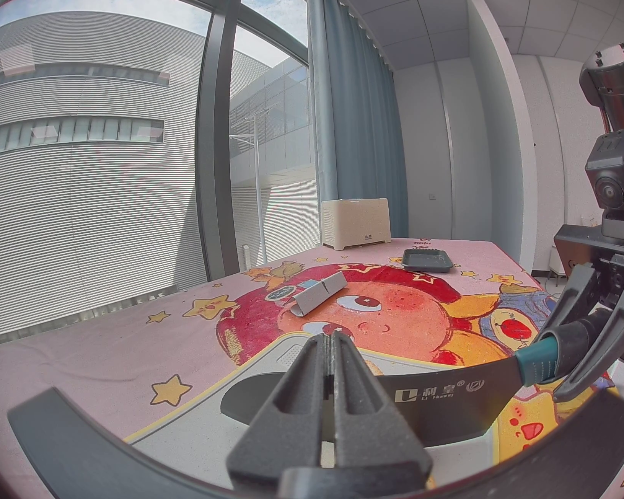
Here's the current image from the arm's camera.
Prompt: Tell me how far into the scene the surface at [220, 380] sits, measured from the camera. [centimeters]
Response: roughly 14.3 cm

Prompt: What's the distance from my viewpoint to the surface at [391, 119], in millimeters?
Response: roughly 2037 mm

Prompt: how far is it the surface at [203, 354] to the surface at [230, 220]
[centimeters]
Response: roughly 58.3 cm

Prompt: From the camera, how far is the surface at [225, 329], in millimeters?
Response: roughly 228 mm

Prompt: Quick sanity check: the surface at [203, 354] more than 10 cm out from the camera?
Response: yes

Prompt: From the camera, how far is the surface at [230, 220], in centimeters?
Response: roughly 69.1 cm

